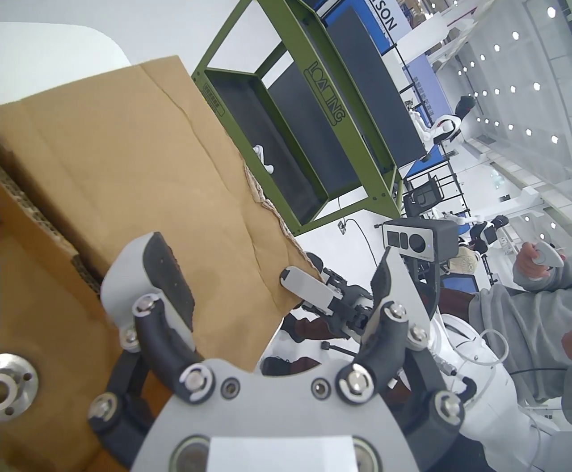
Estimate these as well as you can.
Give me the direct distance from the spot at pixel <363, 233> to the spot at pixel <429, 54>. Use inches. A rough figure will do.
178 in
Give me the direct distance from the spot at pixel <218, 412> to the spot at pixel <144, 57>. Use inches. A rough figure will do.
62 in
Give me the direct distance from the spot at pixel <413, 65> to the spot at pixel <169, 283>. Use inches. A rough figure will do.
220 in
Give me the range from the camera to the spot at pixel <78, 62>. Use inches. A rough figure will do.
10 in
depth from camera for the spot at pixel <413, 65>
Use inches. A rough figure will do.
149 in
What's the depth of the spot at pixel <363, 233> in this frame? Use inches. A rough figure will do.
97 in
